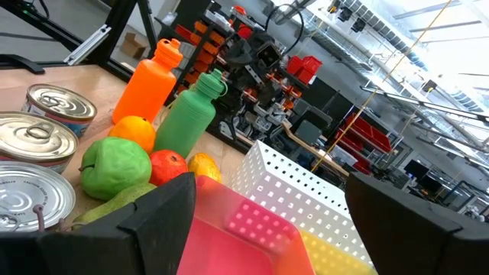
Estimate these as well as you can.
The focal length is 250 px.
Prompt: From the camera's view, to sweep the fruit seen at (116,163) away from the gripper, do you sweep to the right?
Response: no

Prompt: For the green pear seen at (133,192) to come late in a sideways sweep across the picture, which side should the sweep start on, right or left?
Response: right

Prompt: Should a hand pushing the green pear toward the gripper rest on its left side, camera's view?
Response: yes

